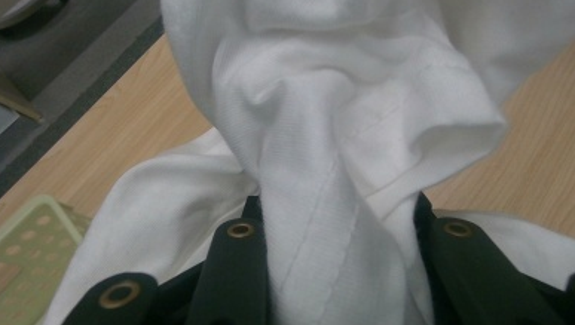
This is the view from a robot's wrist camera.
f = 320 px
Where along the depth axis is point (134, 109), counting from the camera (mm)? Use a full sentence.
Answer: The distance between the lens and point (134, 109) is 380 mm.
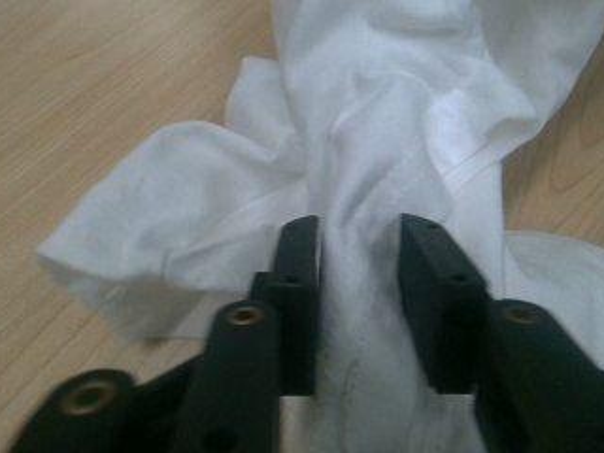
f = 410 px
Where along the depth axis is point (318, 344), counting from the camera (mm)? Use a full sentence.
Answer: The distance between the lens and point (318, 344) is 89 mm.
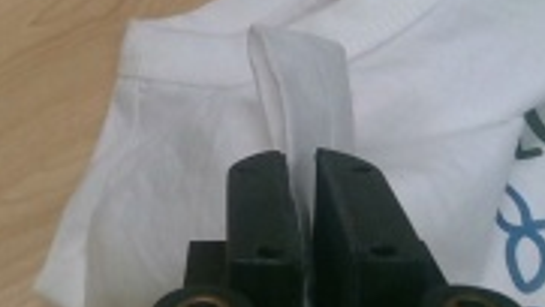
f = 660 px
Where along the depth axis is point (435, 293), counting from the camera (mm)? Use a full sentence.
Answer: The distance between the lens and point (435, 293) is 74 mm.
